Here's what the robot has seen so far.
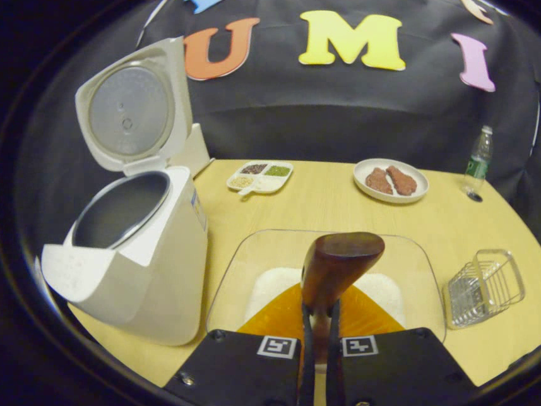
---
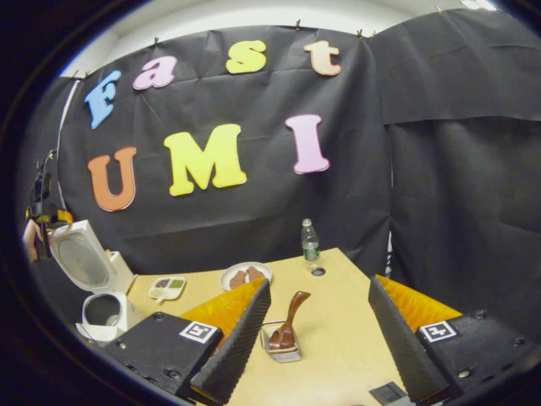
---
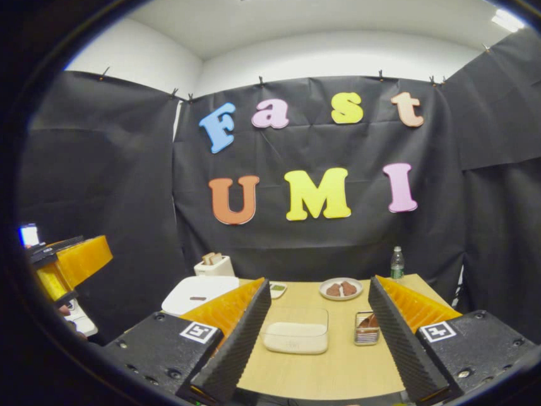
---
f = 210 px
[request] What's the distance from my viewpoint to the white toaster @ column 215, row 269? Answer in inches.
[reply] 35.7
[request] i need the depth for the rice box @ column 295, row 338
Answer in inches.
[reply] 19.2
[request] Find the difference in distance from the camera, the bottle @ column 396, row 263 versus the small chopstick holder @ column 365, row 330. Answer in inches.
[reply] 12.0
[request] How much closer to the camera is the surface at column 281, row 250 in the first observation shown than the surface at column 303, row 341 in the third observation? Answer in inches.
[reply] 5.1
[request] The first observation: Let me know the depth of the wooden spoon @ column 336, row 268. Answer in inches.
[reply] 2.9
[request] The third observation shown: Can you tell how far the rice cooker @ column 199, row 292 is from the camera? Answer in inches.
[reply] 23.9
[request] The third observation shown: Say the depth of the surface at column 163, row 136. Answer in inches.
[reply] 45.0
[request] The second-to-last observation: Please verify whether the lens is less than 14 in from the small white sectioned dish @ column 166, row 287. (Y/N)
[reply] N
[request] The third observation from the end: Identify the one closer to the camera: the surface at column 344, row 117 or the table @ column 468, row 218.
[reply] table @ column 468, row 218
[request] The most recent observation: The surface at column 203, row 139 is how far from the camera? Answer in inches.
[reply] 48.5
